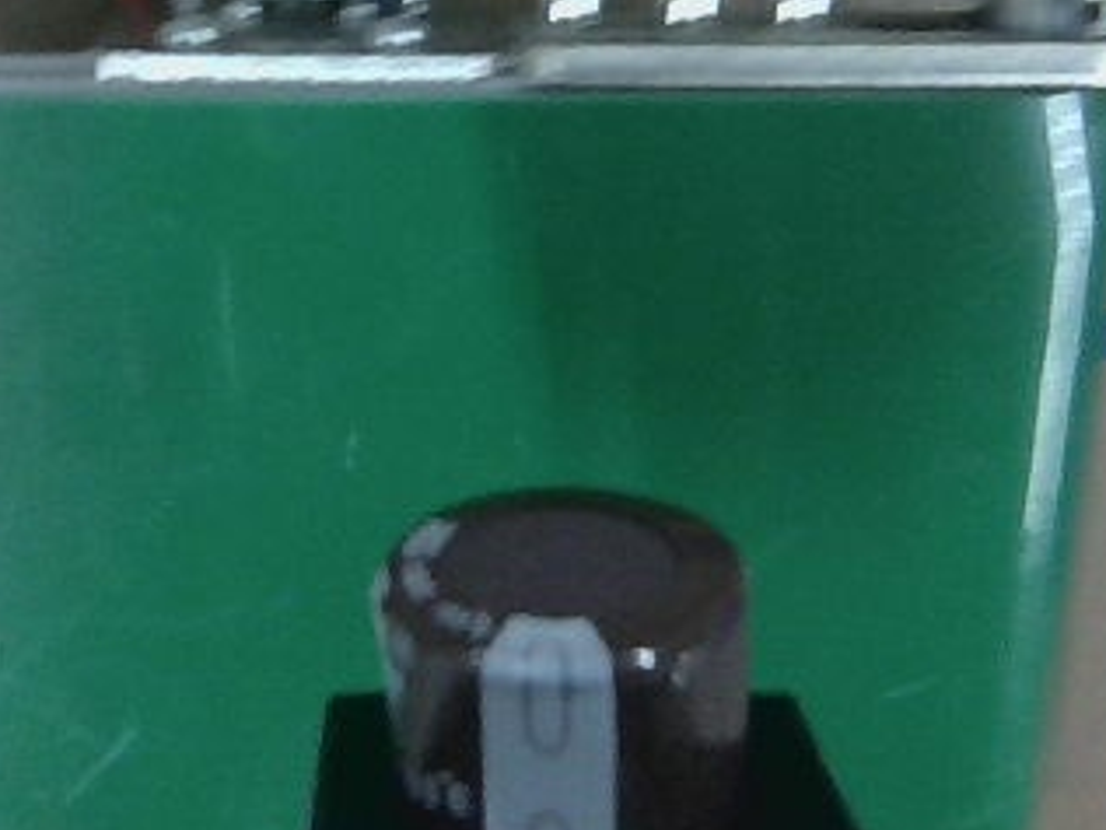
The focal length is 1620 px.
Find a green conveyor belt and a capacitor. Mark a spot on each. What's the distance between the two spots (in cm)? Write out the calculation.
Green conveyor belt: pixel (183, 404), depth ~ 23.6 cm
Capacitor: pixel (565, 733), depth ~ 12.8 cm
Difference in the image plane ~ 4.9 cm
Depth difference = 23.6 - 12.8 = 10.8 cm
Distance = sqrt(difference in the image plane**2 + depth difference**2) = sqrt(4.9**2 + 10.8**2) = 11.9 cm
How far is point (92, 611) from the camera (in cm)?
24.2
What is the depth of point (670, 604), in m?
0.136
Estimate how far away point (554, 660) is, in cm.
12.9
